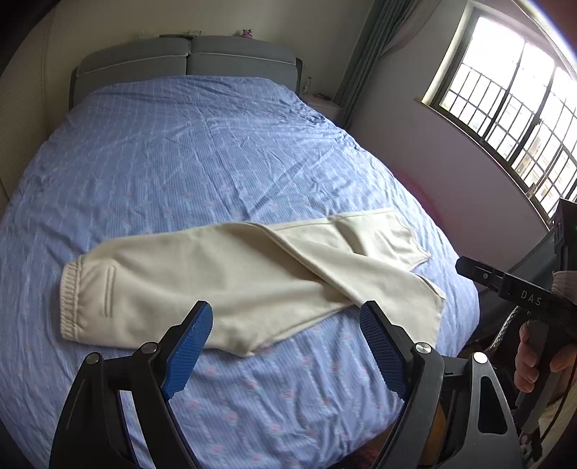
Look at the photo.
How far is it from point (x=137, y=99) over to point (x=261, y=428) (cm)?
141.3 cm.
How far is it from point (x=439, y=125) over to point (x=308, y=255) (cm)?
162.5 cm.
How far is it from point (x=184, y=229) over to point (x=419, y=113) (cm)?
186.2 cm.
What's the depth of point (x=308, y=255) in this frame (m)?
0.464 m.
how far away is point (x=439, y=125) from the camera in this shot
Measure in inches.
46.8 in.
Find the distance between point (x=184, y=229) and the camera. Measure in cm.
43.5 cm.
